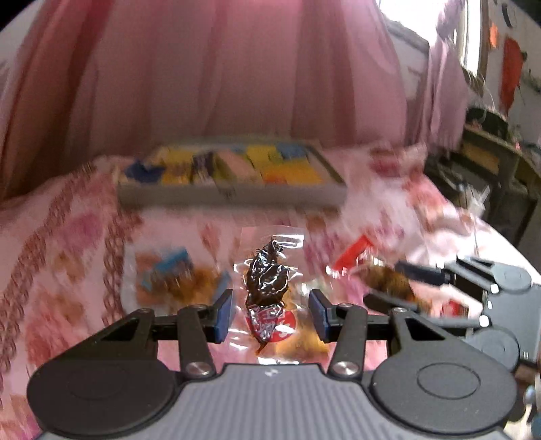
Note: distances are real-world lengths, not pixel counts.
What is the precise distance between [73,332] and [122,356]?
8.99 inches

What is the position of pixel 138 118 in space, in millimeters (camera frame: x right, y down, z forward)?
(-323, -280, 496)

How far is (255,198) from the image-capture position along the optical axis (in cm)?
35.4

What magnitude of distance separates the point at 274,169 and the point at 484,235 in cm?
49.9

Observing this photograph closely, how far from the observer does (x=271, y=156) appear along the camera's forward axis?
53.1 cm

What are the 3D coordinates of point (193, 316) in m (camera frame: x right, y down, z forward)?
(-0.030, 0.031, 0.090)

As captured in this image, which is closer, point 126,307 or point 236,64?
point 126,307

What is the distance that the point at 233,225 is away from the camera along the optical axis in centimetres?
33.5

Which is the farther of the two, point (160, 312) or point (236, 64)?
point (236, 64)

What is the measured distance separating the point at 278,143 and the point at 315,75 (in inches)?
10.17

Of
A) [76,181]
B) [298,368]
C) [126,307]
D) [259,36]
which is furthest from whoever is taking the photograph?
[259,36]

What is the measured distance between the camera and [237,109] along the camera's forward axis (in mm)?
595

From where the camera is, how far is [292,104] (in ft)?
2.019

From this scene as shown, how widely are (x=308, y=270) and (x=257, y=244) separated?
79 millimetres

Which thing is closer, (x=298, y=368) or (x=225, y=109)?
(x=298, y=368)

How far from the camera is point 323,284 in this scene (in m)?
0.307

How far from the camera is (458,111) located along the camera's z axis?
70.3 cm

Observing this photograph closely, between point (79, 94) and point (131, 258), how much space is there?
418 millimetres

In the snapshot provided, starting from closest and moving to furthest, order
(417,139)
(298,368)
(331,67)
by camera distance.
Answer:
(298,368) → (331,67) → (417,139)

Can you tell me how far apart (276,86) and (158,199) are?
0.445m

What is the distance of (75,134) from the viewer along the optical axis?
41.3 cm

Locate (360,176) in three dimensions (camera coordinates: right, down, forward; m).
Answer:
(0.182, -0.120, 0.483)

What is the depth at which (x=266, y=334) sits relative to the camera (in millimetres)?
132
